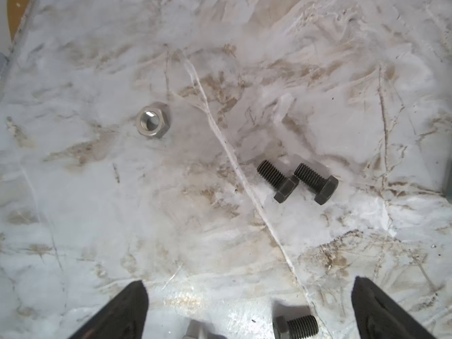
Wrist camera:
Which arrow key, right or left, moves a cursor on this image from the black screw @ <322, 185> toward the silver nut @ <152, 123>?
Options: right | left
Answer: left
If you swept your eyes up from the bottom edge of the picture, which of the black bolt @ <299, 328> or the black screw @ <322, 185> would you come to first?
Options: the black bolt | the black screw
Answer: the black bolt
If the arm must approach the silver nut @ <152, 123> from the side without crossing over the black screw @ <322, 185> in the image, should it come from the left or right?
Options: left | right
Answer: left
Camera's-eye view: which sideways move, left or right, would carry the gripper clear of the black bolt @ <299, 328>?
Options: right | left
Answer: left
